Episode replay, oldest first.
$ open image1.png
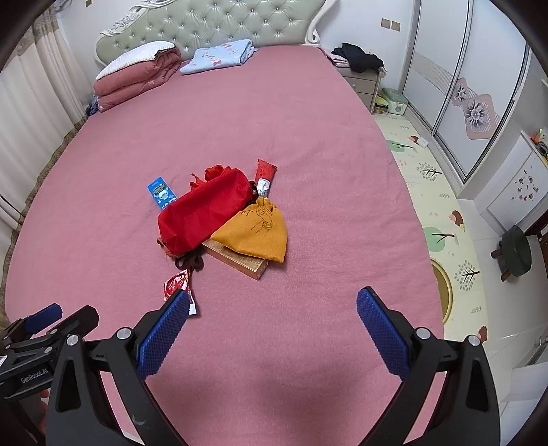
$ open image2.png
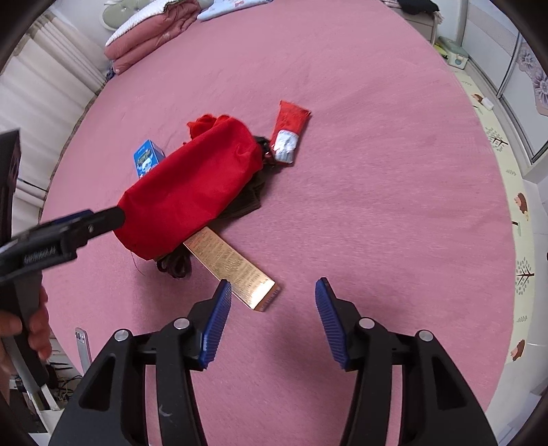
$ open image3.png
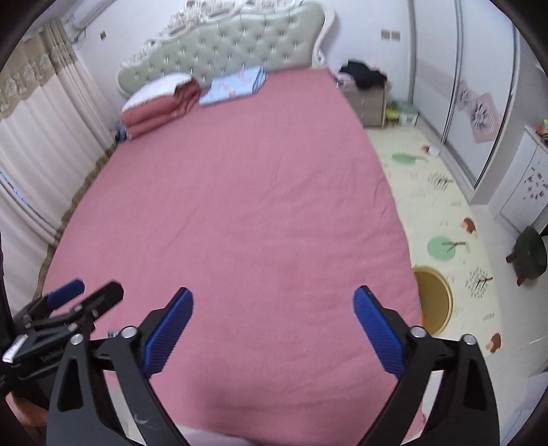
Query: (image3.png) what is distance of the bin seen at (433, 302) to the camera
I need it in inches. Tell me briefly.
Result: 24.7 inches, roughly.
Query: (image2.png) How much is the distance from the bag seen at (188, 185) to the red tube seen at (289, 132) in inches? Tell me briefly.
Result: approx 5.5 inches
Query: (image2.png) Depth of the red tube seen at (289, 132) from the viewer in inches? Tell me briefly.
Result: About 9.7 inches from the camera.
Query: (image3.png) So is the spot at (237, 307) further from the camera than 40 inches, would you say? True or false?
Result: false
